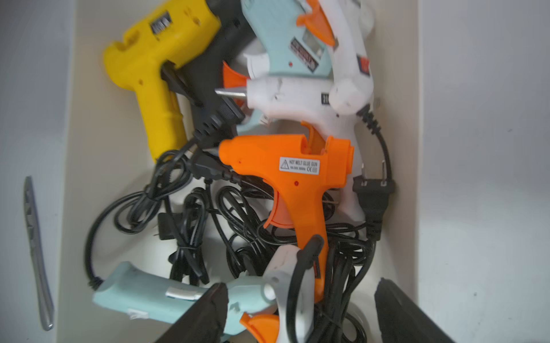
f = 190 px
In which horizontal direction in the image should the gripper be moved to increase its clearance from the yellow gun at (172, 36)? right
Seen in the photo, is the orange gun at (276, 157) positioned left or right of the yellow gun at (172, 36)? right
Take the orange gun at (276, 157) as the reference point: in the frame, is the yellow gun at (172, 36) up or down from it? up
